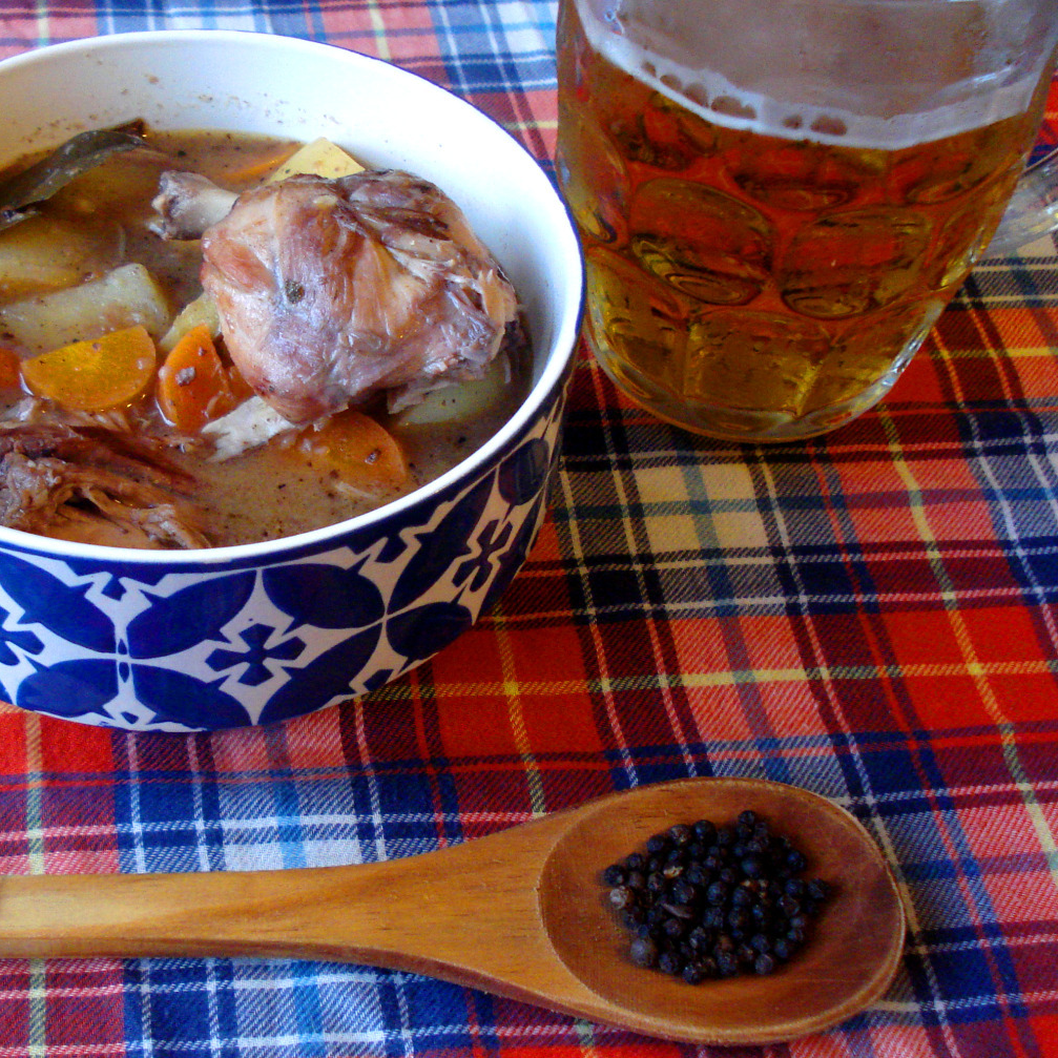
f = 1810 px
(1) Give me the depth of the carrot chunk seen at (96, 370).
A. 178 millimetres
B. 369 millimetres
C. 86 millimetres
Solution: B
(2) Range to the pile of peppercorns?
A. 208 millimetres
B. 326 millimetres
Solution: B
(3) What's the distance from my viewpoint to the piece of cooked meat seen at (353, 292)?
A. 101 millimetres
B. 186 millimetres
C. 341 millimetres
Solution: C
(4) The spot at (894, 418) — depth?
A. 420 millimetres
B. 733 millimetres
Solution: A
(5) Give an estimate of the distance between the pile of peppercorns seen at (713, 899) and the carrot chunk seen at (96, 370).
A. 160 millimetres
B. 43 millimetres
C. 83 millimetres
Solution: A
